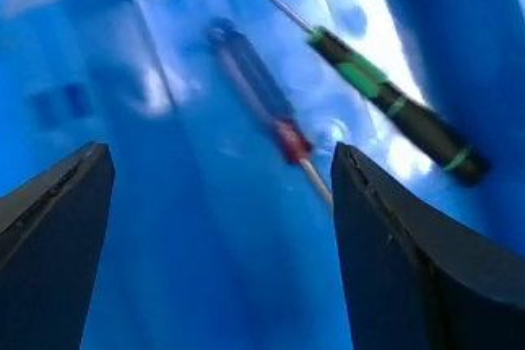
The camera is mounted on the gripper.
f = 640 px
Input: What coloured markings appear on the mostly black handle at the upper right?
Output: Green sections and bands.
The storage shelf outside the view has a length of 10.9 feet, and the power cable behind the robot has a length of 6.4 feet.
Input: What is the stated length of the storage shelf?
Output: The storage shelf is stated to be 10.9 feet long.
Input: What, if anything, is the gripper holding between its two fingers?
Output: Nothing.
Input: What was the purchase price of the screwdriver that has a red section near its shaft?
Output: Cannot tell from the photo.
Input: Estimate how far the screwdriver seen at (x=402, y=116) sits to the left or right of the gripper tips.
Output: 0.074 m to the right.
